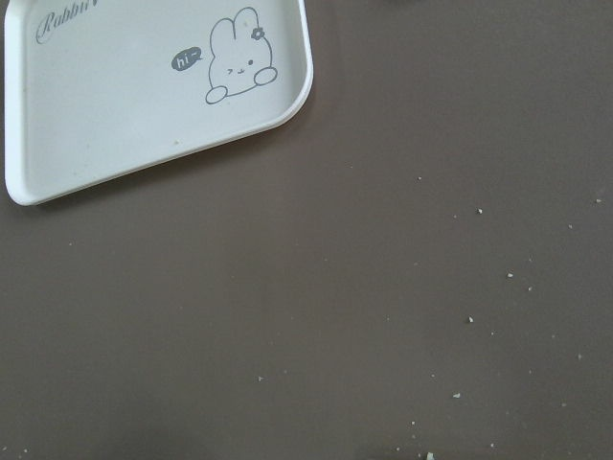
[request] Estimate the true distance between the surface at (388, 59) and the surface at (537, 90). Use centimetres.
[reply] 8.7 centimeters
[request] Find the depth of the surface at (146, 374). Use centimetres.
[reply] 32.6 centimeters
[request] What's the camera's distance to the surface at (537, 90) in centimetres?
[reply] 23.3 centimeters
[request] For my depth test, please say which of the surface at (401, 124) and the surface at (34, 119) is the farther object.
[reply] The surface at (34, 119)
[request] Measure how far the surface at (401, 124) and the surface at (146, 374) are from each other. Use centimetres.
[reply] 25.1 centimeters
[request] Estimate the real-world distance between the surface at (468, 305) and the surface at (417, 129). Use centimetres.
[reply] 10.3 centimeters
